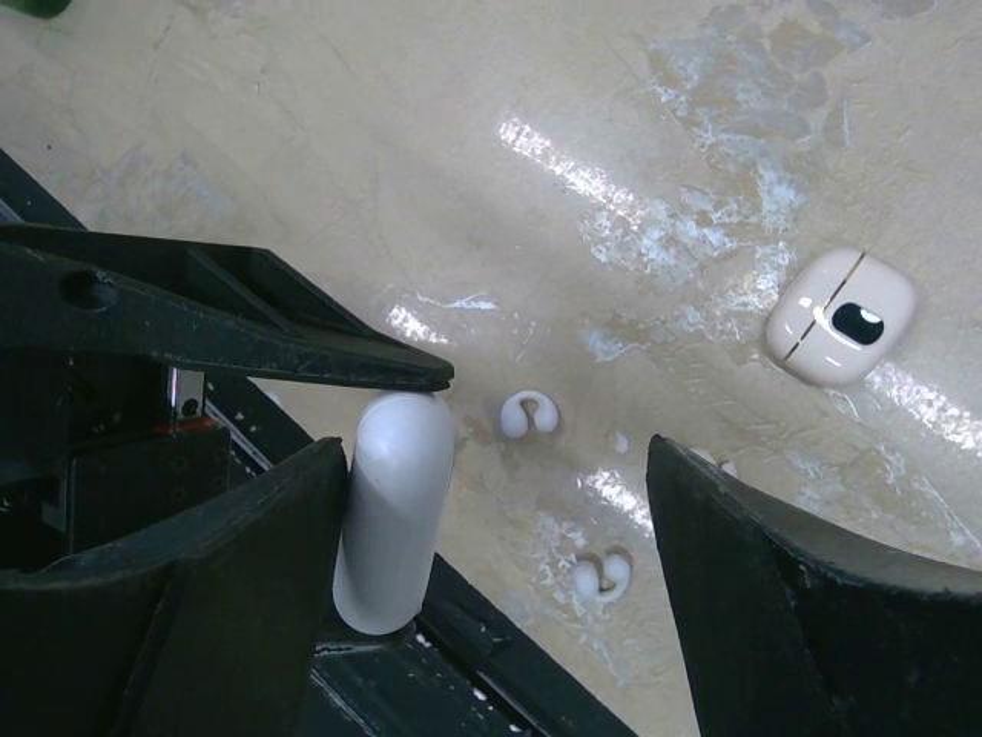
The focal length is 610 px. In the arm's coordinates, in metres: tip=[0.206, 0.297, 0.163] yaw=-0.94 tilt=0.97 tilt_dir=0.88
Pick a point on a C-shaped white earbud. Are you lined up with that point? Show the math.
C-shaped white earbud: pixel (513, 413)
Going straight down, the gripper lands at: (607, 430)
Offset right in the picture ≈ -0.044 m
Offset up in the picture ≈ 0.008 m
Picture right, in the arm's axes = (cos(yaw), sin(yaw)) = (cos(-0.94), sin(-0.94)) = (0.590, -0.808)
Picture up, in the arm's axes = (-sin(yaw), cos(yaw)) = (0.808, 0.590)
Move = offset right × picture right + offset up × picture up = -0.044 × (0.590, -0.808) + 0.008 × (0.808, 0.590) = (-0.019, 0.040) m
Goal = tip + move = (0.206, 0.297) + (-0.019, 0.040) = (0.187, 0.337) m
Distance to move = √((-0.019)² + 0.040²) = 0.044 m
Lined up (within 0.02 m)? 0.044 ≥ 0.02, so no
